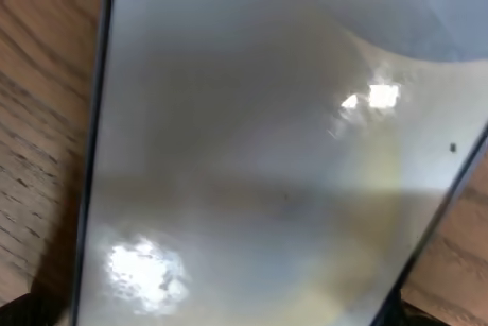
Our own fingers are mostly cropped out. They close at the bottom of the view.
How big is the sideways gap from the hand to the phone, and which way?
Right: 0.019 m.
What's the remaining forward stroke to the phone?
0.006 m.
